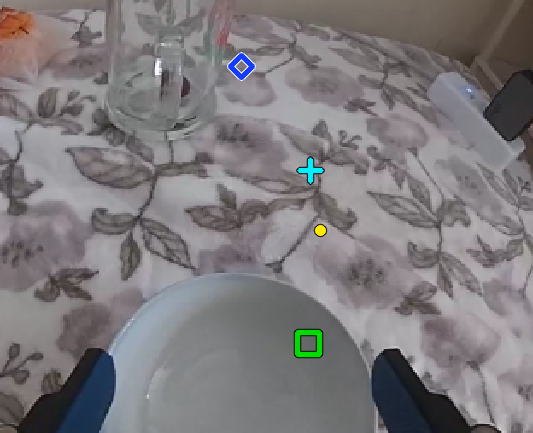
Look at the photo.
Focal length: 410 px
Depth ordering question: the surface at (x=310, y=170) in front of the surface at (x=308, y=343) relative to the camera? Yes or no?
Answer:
No.
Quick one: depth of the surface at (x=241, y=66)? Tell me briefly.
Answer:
Close to 0.342 metres.
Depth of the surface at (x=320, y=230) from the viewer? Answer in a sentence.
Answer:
That's 0.249 metres.
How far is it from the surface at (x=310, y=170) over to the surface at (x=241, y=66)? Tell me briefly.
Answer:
About 0.124 metres.
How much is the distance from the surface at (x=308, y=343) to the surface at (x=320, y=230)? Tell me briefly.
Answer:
roughly 0.089 metres
